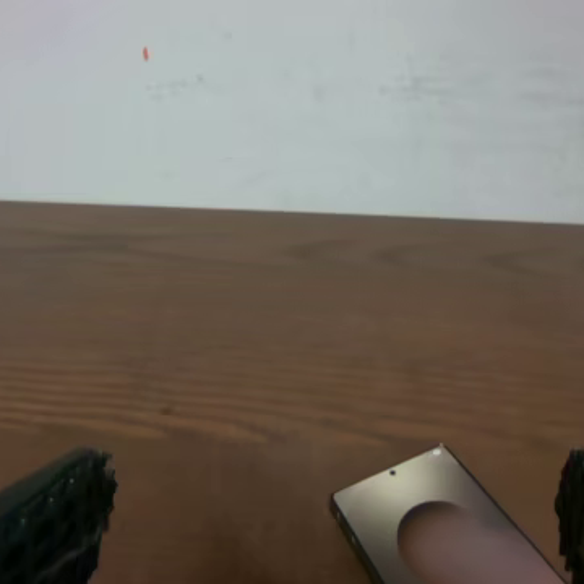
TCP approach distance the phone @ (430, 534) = 114 millimeters.
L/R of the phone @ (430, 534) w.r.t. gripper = Right.
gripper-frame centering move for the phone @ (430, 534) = 46 millimeters to the right, 154 millimeters down.
